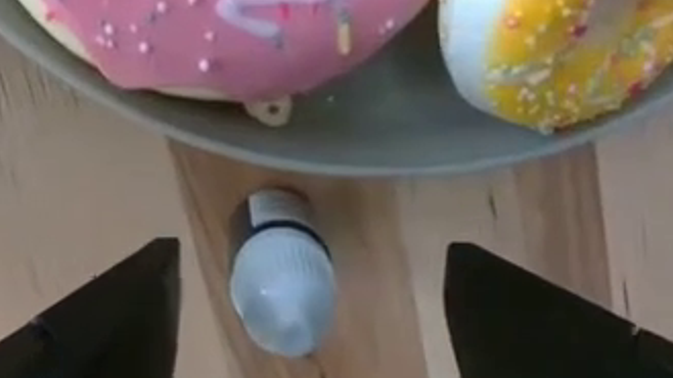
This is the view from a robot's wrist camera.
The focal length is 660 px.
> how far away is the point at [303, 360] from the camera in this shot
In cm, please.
Depth: 14.9 cm.
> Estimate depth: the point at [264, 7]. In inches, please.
Roughly 3.7 in.
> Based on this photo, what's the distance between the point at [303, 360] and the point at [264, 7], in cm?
Best guess: 8.4 cm.
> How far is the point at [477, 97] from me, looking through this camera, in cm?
It's 10.7 cm away.
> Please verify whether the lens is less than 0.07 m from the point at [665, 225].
No.
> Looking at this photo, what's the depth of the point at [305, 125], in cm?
11.9 cm, roughly.
